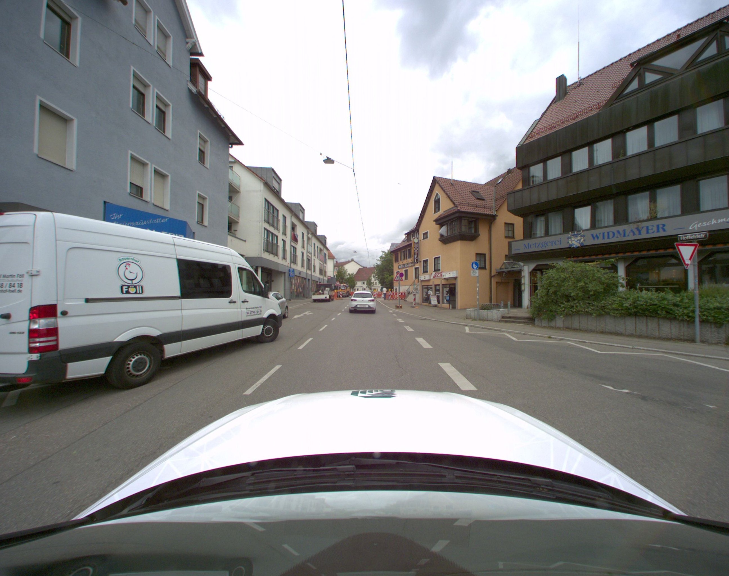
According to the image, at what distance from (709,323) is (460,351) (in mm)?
7592

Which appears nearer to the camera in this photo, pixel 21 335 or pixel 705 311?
pixel 21 335

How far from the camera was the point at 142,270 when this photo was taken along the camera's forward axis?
453 centimetres

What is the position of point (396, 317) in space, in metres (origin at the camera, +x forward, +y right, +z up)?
(15.92, 1.55, -1.78)

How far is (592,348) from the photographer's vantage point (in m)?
7.27

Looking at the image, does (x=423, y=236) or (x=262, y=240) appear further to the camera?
(x=423, y=236)

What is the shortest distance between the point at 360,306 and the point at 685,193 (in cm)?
1525

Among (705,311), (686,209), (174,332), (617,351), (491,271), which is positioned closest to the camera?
(174,332)

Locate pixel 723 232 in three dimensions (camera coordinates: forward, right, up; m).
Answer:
(9.64, 12.51, 1.89)

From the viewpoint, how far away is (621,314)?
30.3ft

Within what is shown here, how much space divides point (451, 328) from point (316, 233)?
41988 mm

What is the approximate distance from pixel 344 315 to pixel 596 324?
11375 millimetres

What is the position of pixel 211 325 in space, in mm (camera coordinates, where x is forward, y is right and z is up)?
(5817, -3380, -829)

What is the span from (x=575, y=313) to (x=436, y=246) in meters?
15.5

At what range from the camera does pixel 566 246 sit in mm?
13415

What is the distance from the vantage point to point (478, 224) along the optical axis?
22.1 m

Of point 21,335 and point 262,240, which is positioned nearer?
point 21,335

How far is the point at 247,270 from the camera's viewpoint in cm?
725

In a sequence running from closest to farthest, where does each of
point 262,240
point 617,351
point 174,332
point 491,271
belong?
point 174,332
point 617,351
point 491,271
point 262,240

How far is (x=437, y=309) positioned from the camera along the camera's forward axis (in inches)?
875

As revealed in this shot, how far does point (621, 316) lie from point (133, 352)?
13.3 m

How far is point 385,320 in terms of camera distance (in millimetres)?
13797

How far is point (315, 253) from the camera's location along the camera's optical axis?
48.2 meters
